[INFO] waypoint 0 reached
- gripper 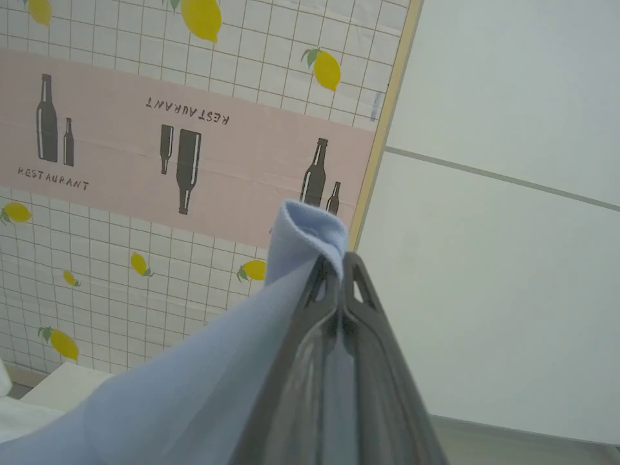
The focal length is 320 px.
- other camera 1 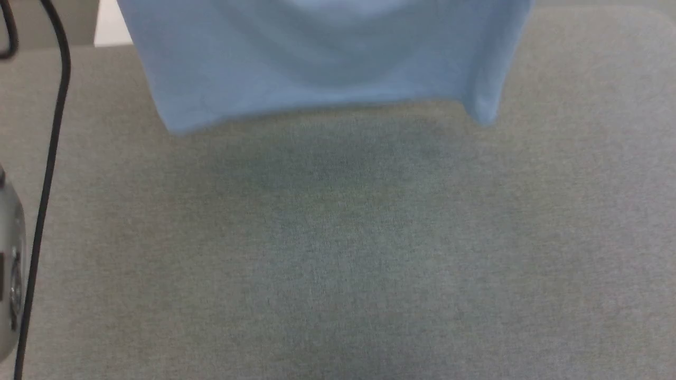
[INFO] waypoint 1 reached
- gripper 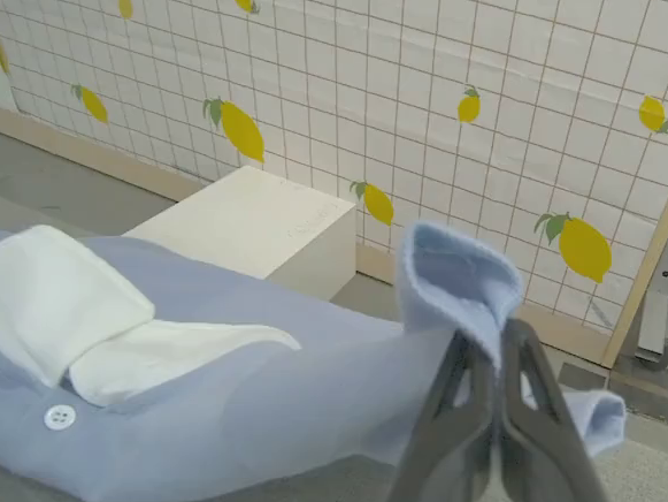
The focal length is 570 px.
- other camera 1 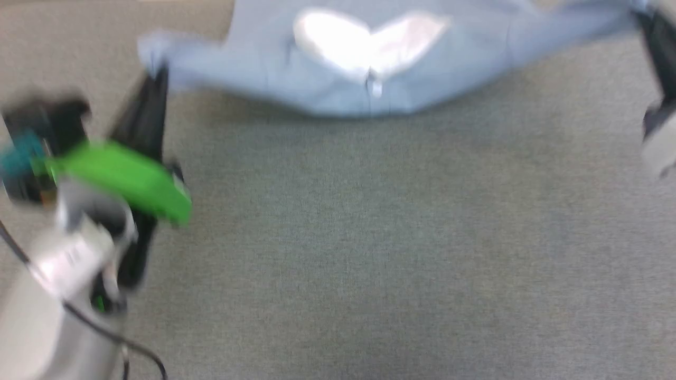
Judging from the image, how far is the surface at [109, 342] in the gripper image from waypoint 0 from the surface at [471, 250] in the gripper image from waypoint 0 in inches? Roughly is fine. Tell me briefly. Close to 40 in.
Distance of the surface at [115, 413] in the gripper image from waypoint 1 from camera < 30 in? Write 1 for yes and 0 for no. 1
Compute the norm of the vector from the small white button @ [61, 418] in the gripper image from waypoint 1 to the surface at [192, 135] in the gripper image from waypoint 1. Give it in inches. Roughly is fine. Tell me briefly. Best guess: 33 in.
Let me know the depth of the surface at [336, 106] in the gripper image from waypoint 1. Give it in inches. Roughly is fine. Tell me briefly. About 34 in.
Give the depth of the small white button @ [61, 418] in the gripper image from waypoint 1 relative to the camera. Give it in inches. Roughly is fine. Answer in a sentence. It's about 11 in away.
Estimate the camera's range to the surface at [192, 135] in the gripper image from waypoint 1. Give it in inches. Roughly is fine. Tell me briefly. Maybe 42 in.
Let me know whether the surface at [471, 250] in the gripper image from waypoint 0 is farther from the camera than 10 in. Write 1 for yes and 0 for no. 1
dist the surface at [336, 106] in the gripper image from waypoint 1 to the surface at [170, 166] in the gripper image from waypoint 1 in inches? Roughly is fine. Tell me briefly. Best guess: 16 in.
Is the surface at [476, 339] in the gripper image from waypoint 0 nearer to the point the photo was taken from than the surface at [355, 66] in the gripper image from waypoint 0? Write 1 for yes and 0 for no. 0
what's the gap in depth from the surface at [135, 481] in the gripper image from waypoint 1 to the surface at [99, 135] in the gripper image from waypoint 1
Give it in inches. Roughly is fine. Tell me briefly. Estimated 37 in.
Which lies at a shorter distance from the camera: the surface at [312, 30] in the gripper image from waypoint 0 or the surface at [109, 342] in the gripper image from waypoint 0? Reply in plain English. The surface at [312, 30] in the gripper image from waypoint 0, it seems.
